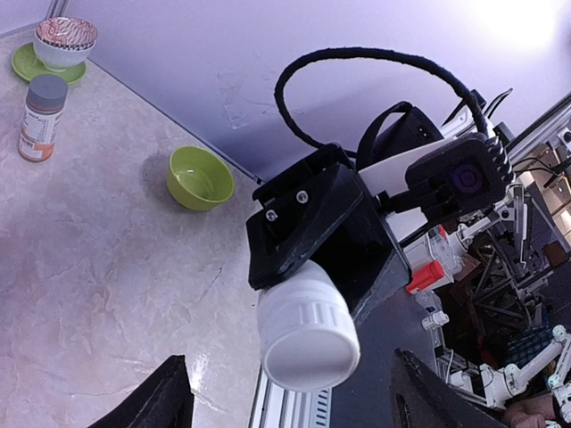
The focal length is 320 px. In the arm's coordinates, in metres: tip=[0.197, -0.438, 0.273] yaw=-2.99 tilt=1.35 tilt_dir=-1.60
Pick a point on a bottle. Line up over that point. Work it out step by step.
Bottle: at (46, 97)
Spot straight below the gripper: (290, 370)
Offset right in the picture ~ -0.223 m
Offset up in the picture ~ 0.249 m
Picture right, in the arm's axes = (cos(yaw), sin(yaw)) = (cos(-2.99), sin(-2.99)) = (-0.989, -0.151)
Picture up, in the arm's axes = (-sin(yaw), cos(yaw)) = (0.151, -0.989)
Move = offset right * picture right + offset up * picture up = -0.223 * (-0.989, -0.151) + 0.249 * (0.151, -0.989) = (0.258, -0.213) m
Target = tip + move = (0.197, -0.438) + (0.258, -0.213) = (0.455, -0.651) m
Length of the move = sqrt(0.258**2 + (-0.213)**2) = 0.335 m
Lined up before the move (within 0.02 m)? 0.335 >= 0.02, so no
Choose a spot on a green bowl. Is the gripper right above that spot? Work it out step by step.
Green bowl: at (199, 180)
Spot straight below the gripper: (290, 370)
Offset right in the picture ~ 0.008 m, after correcting for the viewing angle (in raw pixels, the point is left of the landing spot)
Offset up in the picture ~ 0.378 m
Picture right, in the arm's axes = (cos(yaw), sin(yaw)) = (cos(-2.99), sin(-2.99)) = (-0.989, -0.151)
Picture up, in the arm's axes = (-sin(yaw), cos(yaw)) = (0.151, -0.989)
Move = offset right * picture right + offset up * picture up = 0.008 * (-0.989, -0.151) + 0.378 * (0.151, -0.989) = (0.049, -0.375) m
Target = tip + move = (0.197, -0.438) + (0.049, -0.375) = (0.246, -0.813) m
Length of the move = sqrt(0.049**2 + (-0.375)**2) = 0.378 m
Lined up (within 0.02 m)? 0.378 >= 0.02, so no
